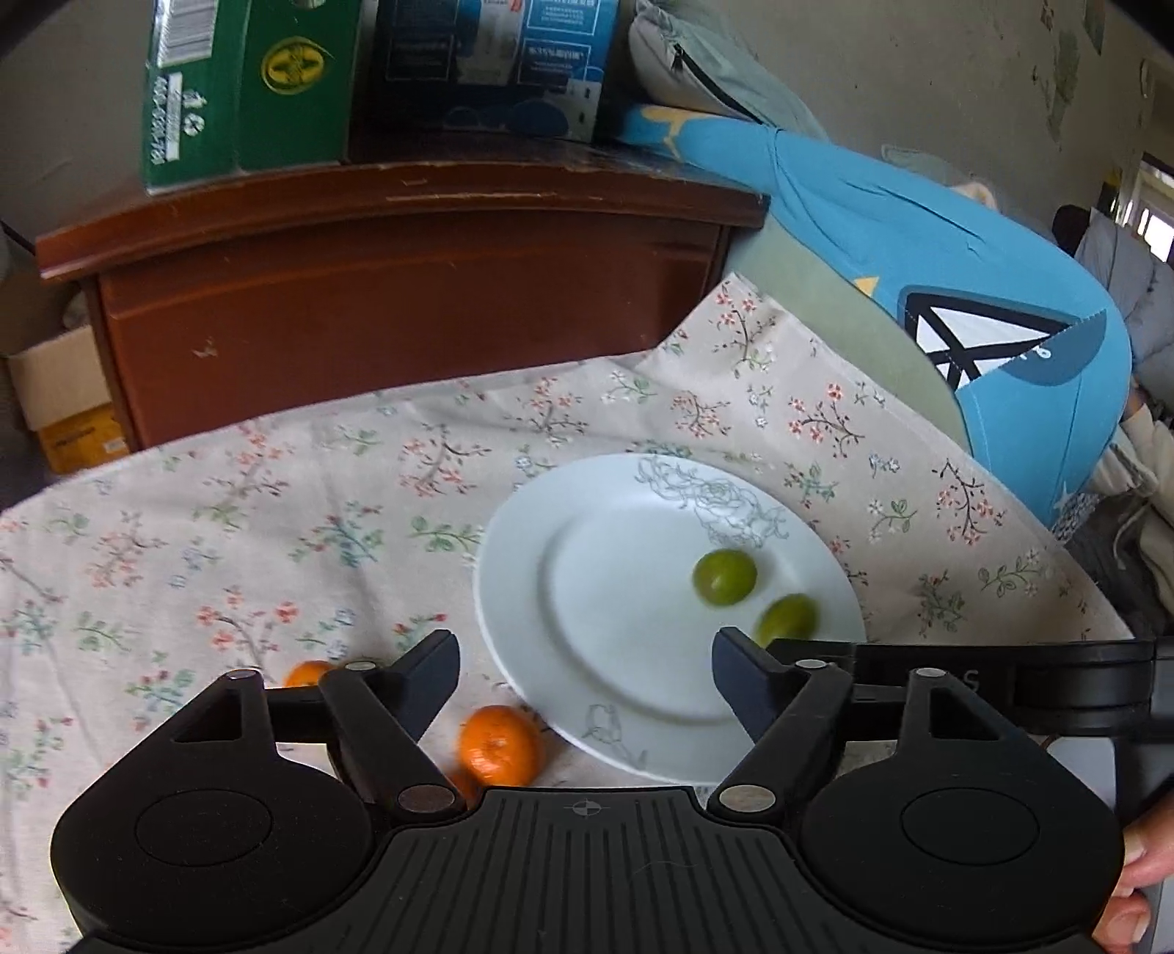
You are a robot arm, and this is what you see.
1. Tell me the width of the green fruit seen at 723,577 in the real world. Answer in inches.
approximately 1.3 in
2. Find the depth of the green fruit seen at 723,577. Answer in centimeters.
approximately 26.4 cm
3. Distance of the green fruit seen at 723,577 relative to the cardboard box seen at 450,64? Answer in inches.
approximately 20.2 in
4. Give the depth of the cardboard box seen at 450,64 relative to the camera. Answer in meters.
approximately 0.384 m
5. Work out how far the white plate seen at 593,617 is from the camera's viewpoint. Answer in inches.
approximately 10.1 in
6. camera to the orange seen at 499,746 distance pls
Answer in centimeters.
approximately 18.1 cm
